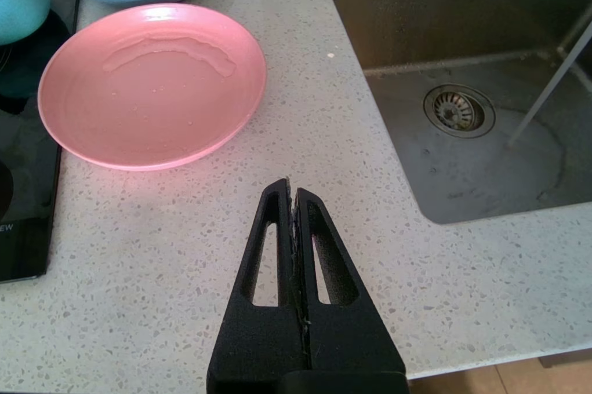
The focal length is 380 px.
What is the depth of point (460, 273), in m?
0.27
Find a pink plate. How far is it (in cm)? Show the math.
Position in the image: (154, 81)
Opposite edges: (39, 87), (264, 87)
Span in the image = 264 - 39 = 225 px
Physical span ~ 20.0 cm
Depth = focal length * physical span / span in the image = 380 * 20.0 / 225 = 33.8 cm
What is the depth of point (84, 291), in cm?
27.3
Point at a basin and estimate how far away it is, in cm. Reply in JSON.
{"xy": [461, 55], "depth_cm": 68.6}
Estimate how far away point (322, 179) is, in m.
0.30
